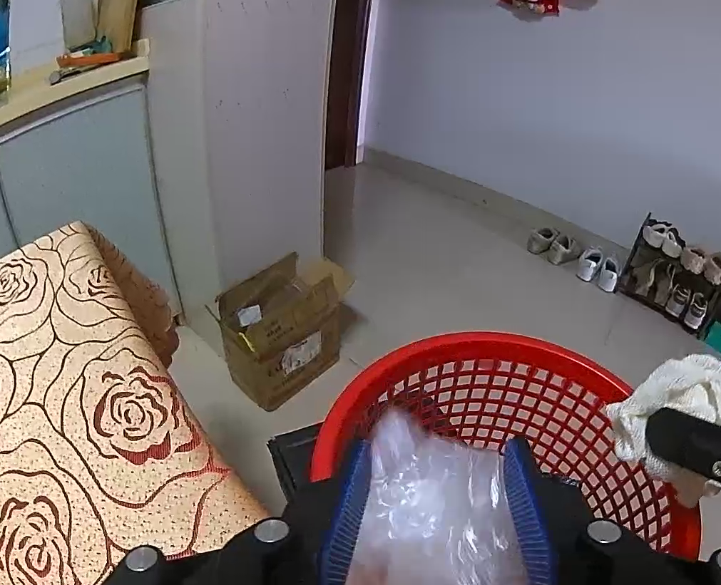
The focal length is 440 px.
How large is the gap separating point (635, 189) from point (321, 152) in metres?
1.26

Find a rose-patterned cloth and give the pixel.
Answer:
(28, 439)

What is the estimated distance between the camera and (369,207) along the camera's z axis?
1.91 m

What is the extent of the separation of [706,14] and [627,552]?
1806 mm

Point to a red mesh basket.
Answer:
[505,390]

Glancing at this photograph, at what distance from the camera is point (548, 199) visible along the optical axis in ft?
5.86

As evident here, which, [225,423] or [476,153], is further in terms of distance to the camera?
[476,153]

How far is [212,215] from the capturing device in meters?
0.87

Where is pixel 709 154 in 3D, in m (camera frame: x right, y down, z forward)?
(1.252, -0.566, 1.195)

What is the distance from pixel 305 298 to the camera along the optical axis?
3.275 feet

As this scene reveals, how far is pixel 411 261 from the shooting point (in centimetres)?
156.8

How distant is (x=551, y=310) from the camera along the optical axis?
4.508 ft

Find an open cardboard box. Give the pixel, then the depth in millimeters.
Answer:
(284, 325), 962 millimeters

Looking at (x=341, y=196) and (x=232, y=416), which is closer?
(x=232, y=416)

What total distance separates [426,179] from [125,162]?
5.102 feet

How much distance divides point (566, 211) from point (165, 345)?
1.71 meters

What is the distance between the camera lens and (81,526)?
149 millimetres

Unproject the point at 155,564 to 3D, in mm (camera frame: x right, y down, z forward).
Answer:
(-41, 48, 64)

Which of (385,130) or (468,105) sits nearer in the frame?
(468,105)

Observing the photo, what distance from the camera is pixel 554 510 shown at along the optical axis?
7.7 cm

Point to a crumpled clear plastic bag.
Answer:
[434,554]
